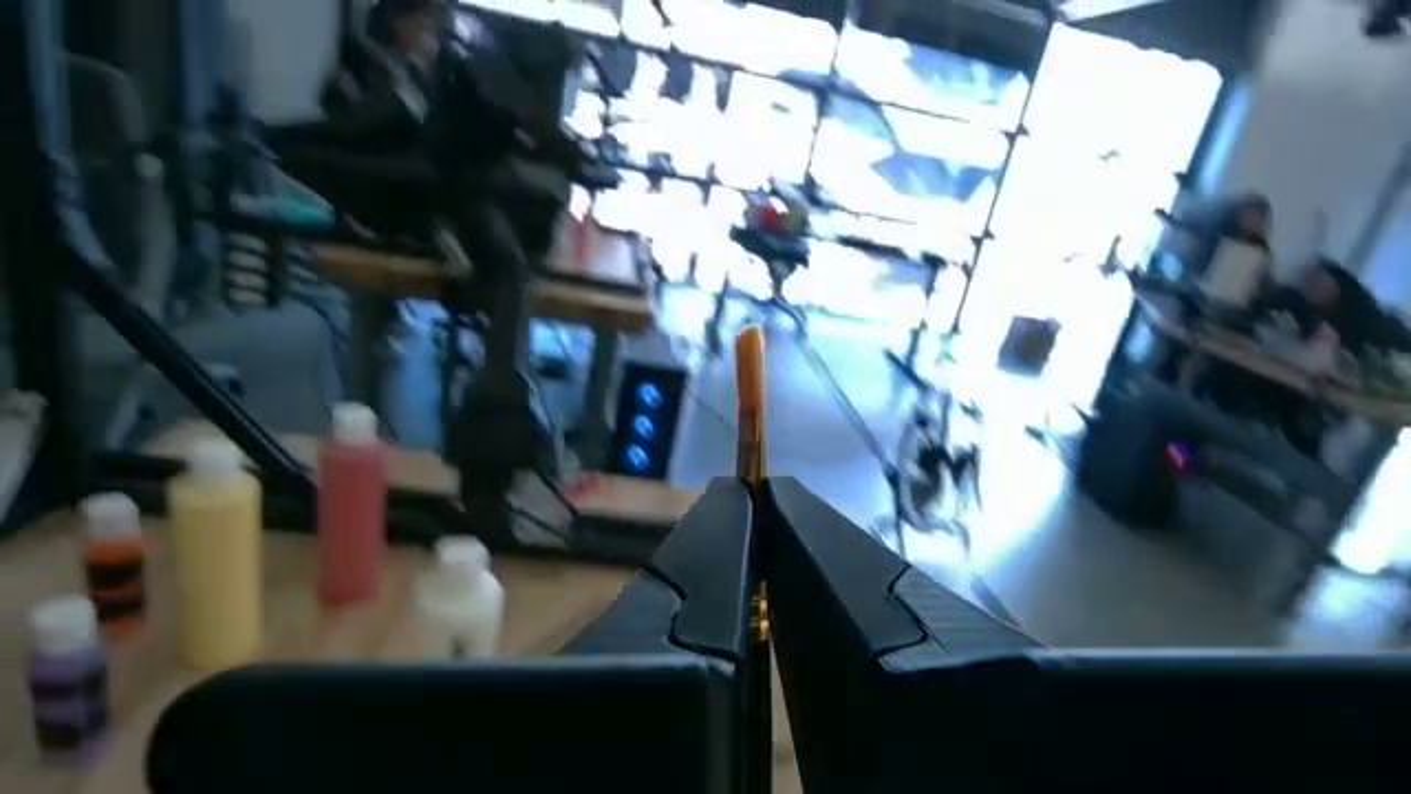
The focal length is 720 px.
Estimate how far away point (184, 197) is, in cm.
154.1
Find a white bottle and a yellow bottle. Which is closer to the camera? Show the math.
White bottle: pixel (457, 587), depth ≈ 40.8 cm
Yellow bottle: pixel (212, 495), depth ≈ 45.7 cm
Comparison: 40.8 < 45.7
Closer to the camera: white bottle
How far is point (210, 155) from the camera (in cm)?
149.2
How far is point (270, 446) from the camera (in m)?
0.624
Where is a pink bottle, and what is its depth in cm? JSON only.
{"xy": [349, 453], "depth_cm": 54.1}
